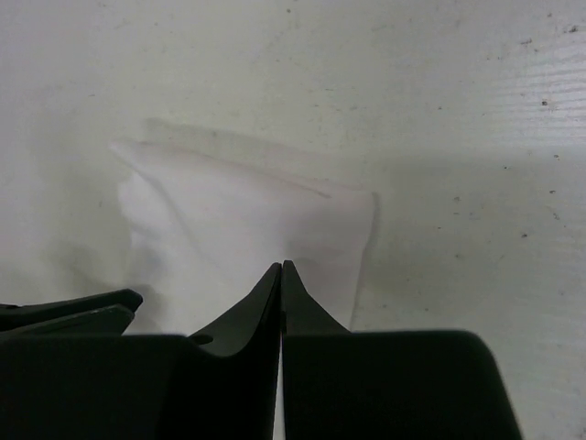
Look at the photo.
range the spot at (122, 107) to the spot at (98, 152) (mm): 50
viewer distance to the spot at (381, 64) (mm): 151
the spot at (288, 313) → the spot at (381, 64) length (mm): 115
front-most of the spot at (98, 152), the spot at (133, 294): spot at (133, 294)
range delta the spot at (59, 278) minus the spot at (288, 313) (mm): 274
camera depth of the spot at (122, 107) (mm): 260
camera range to the spot at (328, 80) (mm): 166
straight-line distance the spot at (328, 80) to the spot at (133, 294) (mm): 174
